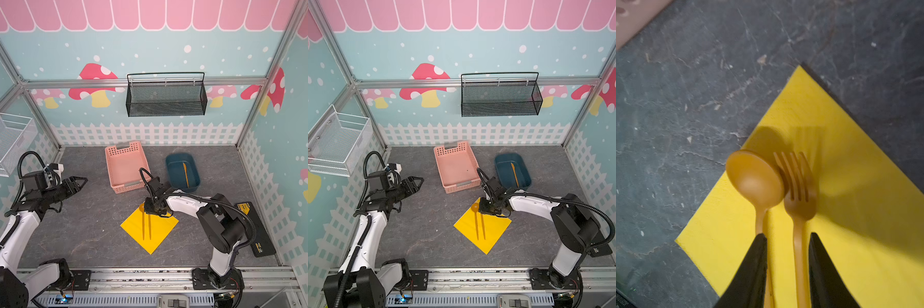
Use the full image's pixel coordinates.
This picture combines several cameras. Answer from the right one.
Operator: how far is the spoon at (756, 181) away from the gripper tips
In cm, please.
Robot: 3.8 centimeters
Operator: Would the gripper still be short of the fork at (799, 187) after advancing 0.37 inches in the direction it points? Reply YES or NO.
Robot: YES
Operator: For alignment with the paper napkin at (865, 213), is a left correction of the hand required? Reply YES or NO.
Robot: NO
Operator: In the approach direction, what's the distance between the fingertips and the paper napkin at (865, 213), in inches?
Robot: 0.4 inches
